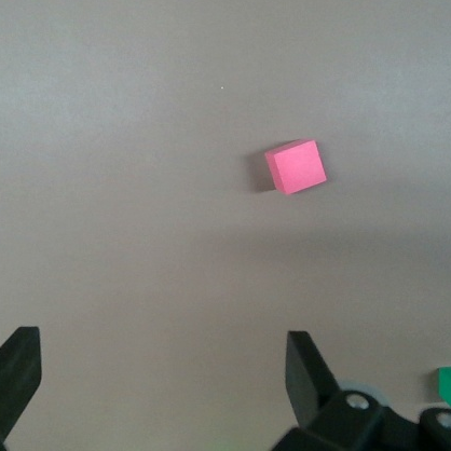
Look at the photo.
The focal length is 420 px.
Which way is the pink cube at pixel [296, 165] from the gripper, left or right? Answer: Right
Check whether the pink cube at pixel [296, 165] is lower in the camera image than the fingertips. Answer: No
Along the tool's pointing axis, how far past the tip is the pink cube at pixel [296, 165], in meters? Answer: About 0.41 meters
